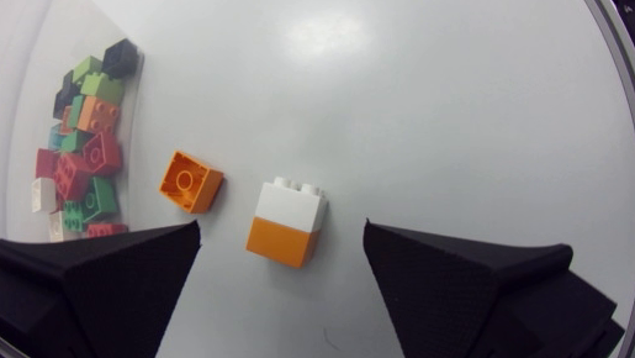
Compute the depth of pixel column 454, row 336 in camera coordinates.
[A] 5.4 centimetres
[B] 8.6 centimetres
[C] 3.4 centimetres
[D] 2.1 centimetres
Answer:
A
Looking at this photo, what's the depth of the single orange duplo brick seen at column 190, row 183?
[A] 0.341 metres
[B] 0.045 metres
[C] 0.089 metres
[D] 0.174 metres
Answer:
D
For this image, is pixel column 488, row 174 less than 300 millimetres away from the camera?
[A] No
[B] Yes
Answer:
B
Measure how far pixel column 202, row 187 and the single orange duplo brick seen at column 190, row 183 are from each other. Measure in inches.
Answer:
0.8 inches.
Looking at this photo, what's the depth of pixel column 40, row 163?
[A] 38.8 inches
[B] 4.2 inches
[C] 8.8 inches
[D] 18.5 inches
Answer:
B
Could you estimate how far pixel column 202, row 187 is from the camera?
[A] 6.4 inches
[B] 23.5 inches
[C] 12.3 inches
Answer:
A
